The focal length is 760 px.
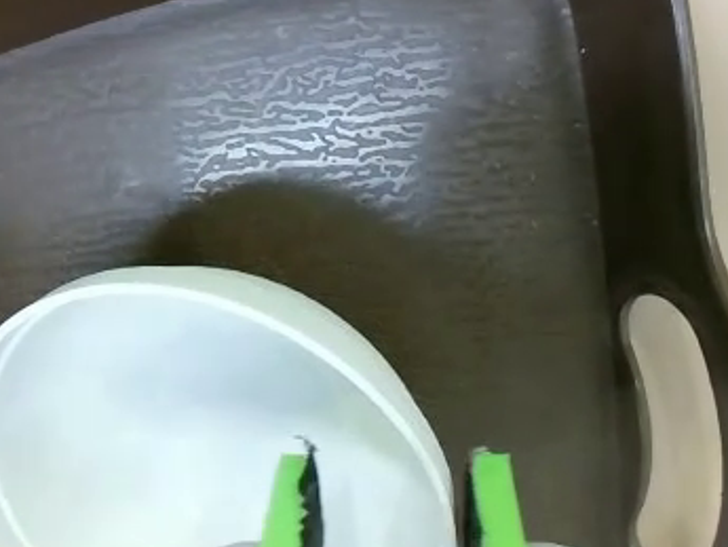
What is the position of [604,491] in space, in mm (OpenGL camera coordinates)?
(65, -59, -195)

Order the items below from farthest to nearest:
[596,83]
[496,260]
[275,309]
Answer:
[496,260] > [596,83] > [275,309]

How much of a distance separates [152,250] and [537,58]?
0.342ft

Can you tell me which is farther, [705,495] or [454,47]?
[705,495]

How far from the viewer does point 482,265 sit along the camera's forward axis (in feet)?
0.582

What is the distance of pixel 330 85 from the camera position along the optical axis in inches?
6.61

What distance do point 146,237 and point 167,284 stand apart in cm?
6.1

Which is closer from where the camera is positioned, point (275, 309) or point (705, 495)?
point (275, 309)

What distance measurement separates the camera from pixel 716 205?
6.54 inches

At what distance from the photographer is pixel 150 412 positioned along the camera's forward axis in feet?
0.587

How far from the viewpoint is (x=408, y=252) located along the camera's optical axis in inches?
7.05

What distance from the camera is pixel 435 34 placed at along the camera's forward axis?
161 mm

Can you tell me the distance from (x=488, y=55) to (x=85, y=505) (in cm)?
14.2

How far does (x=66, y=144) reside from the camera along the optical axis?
18.3 centimetres

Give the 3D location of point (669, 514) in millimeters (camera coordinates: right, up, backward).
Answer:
(86, -67, -197)

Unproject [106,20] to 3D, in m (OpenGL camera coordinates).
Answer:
(-0.061, 0.060, -0.169)

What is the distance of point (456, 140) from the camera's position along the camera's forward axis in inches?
6.62

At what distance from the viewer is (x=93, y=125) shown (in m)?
0.180

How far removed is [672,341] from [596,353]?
20 millimetres

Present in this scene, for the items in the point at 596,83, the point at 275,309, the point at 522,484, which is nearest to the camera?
the point at 275,309

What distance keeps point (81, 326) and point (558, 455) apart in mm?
123

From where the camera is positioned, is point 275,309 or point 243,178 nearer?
point 275,309

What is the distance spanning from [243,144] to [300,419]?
2.57 inches
